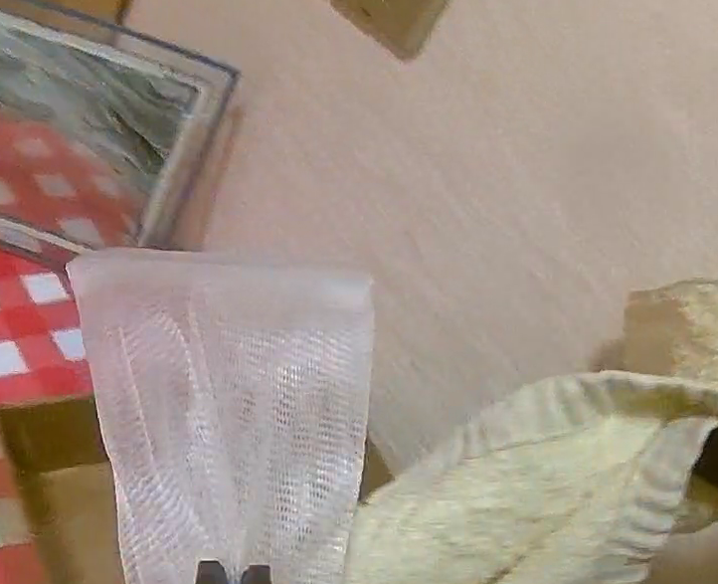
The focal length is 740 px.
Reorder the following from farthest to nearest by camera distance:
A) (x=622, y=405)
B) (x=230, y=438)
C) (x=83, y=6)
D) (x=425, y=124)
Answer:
(x=83, y=6) > (x=425, y=124) > (x=622, y=405) > (x=230, y=438)

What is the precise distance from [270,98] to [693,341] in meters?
0.36

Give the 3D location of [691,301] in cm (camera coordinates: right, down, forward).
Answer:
(10.2, 0.0, 21.1)

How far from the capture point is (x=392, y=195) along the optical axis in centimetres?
43.3

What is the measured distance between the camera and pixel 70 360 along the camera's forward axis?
1.478 ft

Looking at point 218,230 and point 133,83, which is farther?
point 218,230

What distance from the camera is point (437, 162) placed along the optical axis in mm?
409

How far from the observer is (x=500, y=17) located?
37.2 centimetres

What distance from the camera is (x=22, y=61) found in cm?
44.5

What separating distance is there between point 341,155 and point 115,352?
0.29m

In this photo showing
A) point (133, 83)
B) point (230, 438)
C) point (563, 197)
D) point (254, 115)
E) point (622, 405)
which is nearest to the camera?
point (230, 438)

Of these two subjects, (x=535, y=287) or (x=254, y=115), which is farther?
(x=254, y=115)

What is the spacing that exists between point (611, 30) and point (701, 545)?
0.797 feet

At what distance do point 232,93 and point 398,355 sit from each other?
232 mm

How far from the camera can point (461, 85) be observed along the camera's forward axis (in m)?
0.39

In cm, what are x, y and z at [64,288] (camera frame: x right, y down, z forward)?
(-20.6, -0.6, 49.5)

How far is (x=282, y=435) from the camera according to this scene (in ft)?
0.58

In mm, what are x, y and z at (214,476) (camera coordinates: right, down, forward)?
(-34, 44, 171)

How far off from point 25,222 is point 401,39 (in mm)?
284

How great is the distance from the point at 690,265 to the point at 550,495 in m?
0.17

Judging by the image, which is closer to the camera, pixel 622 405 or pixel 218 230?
pixel 622 405

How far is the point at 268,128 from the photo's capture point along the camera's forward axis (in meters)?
0.50

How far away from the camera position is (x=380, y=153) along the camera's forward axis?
0.44 metres
